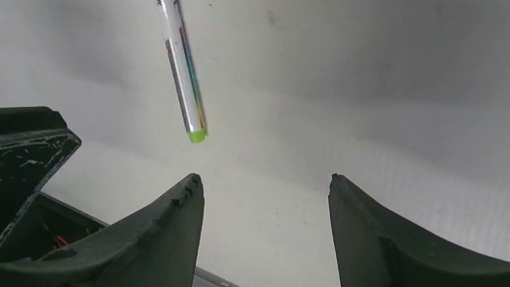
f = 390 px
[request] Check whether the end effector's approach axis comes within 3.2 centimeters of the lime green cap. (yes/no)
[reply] no
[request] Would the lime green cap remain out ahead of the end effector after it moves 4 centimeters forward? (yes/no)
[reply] yes
